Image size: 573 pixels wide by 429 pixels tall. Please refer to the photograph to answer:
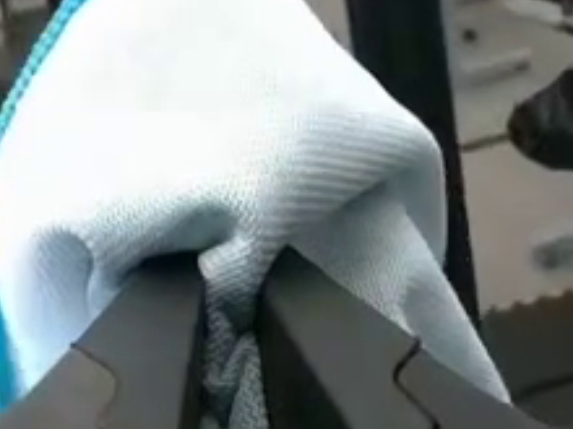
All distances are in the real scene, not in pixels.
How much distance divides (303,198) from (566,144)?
631 mm

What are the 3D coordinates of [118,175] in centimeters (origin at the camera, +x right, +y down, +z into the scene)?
(-2.0, -0.5, 10.1)

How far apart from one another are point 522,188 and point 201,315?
2.683m

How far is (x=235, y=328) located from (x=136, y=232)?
0.016 meters

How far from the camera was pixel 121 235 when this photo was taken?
9.7 centimetres

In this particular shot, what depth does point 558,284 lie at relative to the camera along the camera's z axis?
2228 millimetres

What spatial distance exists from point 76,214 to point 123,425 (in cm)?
4.3

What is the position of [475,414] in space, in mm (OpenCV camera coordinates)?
(14, 15, 68)

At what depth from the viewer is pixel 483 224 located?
2529mm

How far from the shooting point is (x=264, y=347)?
0.088 metres

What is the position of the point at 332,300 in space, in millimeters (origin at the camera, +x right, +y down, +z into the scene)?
(4, 8, 88)

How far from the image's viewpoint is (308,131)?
0.332ft

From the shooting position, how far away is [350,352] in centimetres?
7.7

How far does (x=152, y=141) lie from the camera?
4.04 inches

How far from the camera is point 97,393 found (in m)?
0.066

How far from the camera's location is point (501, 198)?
8.688ft
